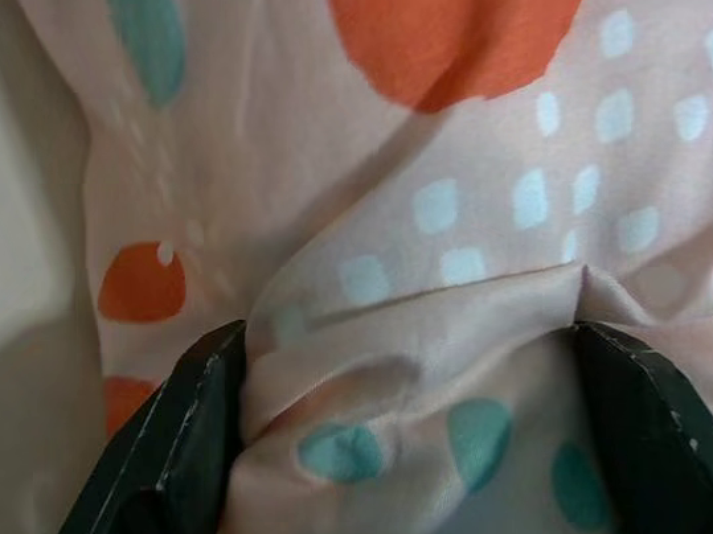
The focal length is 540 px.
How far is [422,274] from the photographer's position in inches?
3.35

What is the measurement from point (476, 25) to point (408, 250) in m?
0.038

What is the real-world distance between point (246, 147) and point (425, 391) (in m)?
0.049

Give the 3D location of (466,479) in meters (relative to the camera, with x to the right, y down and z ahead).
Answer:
(0.017, 0.033, 0.085)

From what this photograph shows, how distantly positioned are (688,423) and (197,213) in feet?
0.278

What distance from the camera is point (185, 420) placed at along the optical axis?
7.6 cm

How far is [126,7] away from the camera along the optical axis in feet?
0.284

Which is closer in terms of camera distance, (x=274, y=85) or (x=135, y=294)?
(x=274, y=85)

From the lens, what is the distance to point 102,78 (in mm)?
96

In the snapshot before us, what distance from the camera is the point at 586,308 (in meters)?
0.100

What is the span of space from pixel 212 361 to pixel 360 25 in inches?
2.28

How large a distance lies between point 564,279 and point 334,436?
4.8 centimetres

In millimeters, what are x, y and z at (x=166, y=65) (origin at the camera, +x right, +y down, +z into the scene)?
(-31, -33, 88)

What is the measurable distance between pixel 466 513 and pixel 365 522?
16 mm

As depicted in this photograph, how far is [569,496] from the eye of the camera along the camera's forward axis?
0.089 metres

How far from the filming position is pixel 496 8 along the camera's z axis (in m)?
0.084

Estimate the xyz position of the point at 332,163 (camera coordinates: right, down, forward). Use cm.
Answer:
(-0.4, -1.6, 8.4)

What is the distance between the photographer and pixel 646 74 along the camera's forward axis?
0.096 metres

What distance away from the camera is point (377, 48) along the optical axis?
0.281ft
